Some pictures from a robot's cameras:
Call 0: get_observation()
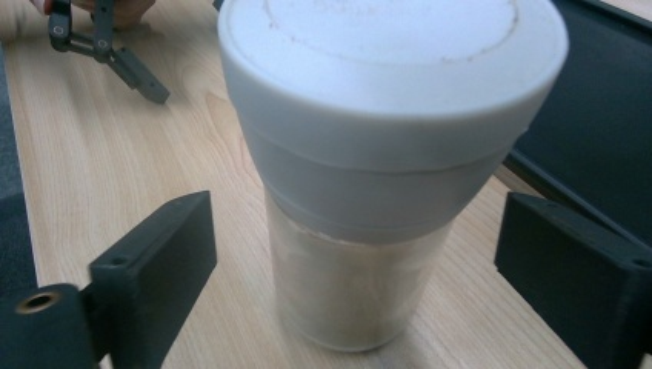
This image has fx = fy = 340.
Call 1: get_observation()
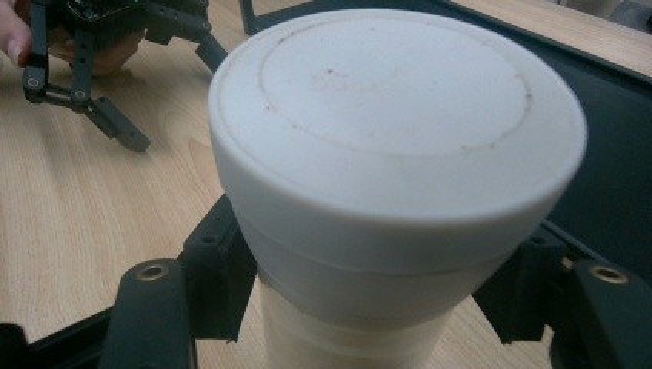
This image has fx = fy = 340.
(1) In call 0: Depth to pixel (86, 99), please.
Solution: The depth is 7.2 in.
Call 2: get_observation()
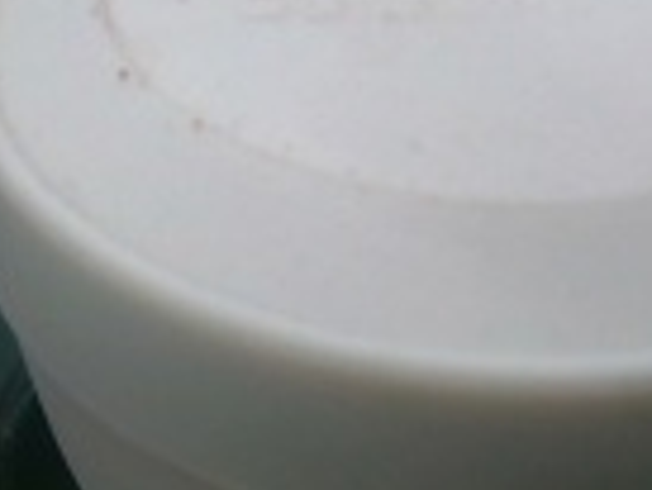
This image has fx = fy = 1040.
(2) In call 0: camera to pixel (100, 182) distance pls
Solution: Roughly 5.9 in from the viewpoint.
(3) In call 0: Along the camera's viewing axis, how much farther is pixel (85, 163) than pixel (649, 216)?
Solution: The gap is 1.0 in.
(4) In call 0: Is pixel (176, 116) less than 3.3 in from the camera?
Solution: no
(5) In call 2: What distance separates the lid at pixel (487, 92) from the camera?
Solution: It's about 2.3 in away.
